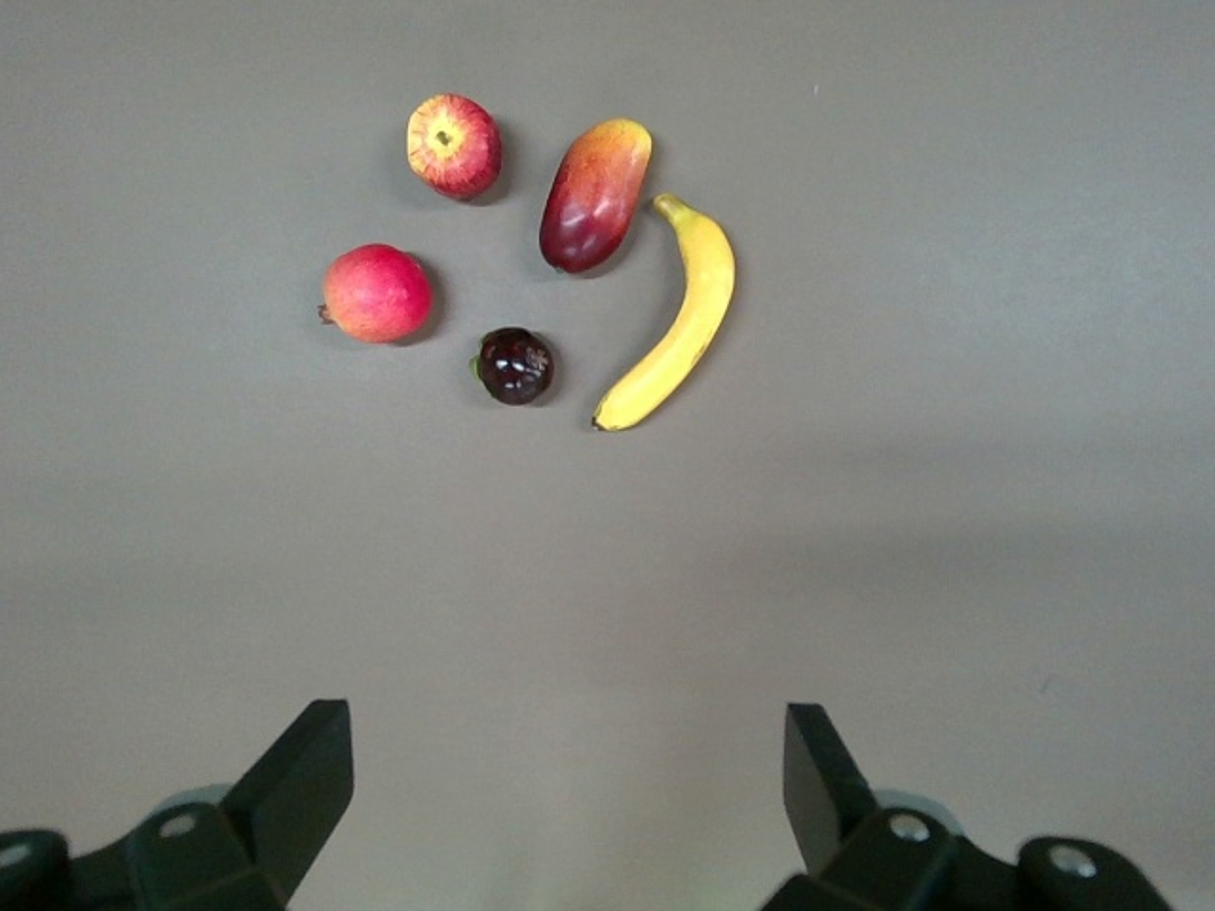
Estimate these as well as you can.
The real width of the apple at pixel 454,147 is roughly 6.7 cm.
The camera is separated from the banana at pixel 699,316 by 56.2 cm.
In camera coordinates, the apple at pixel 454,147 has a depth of 53.2 cm.
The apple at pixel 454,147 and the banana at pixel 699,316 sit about 21.8 cm from each other.
